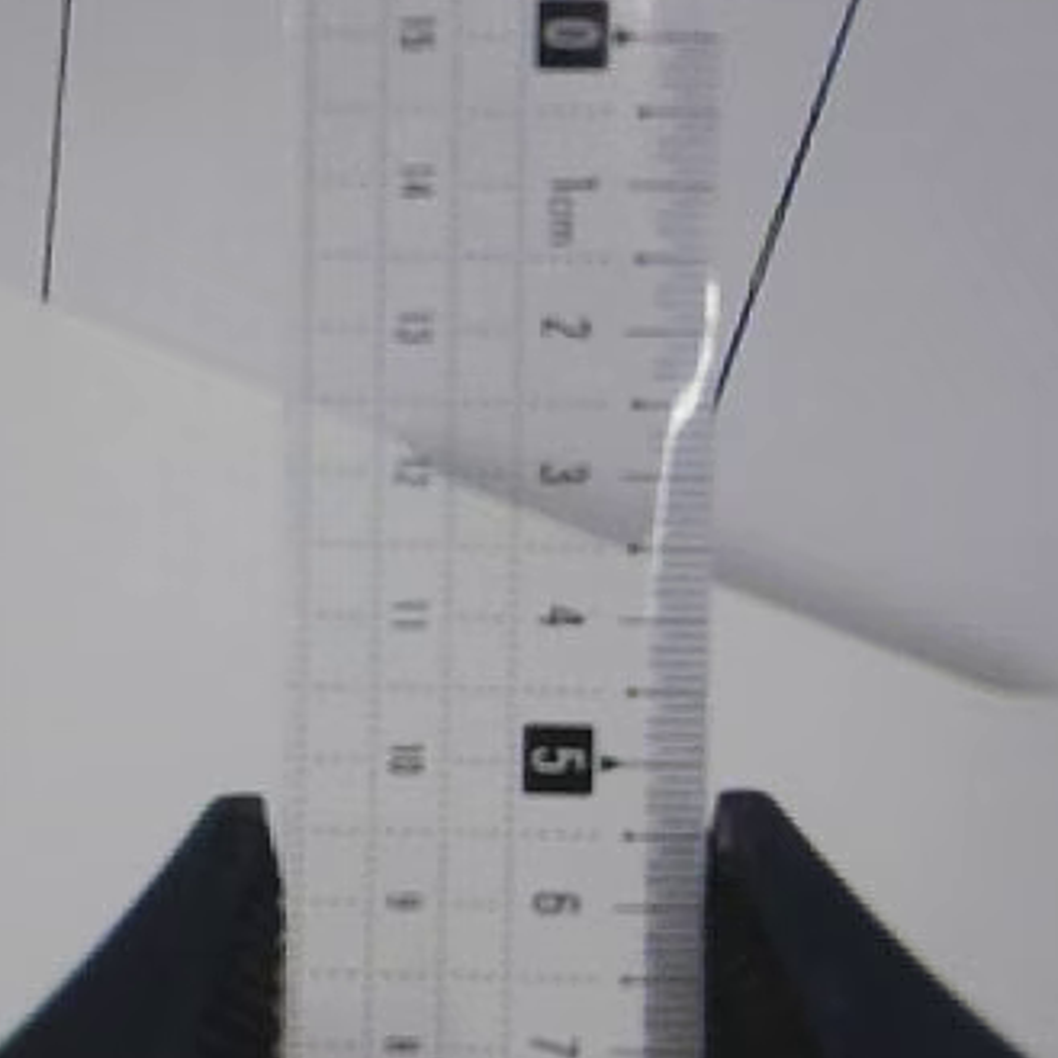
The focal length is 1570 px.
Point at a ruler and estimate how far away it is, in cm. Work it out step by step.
Position in the image: (500, 426)
Edges: (295, 647), (707, 656)
Span in the image = √((707 − 295)² + (656 − 647)²) = 412 px
Physical span ≈ 3.0 cm
Depth = focal length × physical span ÷ span in the image = 1570 × 3.0 ÷ 412 = 11.4 cm
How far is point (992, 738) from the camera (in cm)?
76.6
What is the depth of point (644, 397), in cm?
10.9
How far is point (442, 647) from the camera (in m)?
0.111
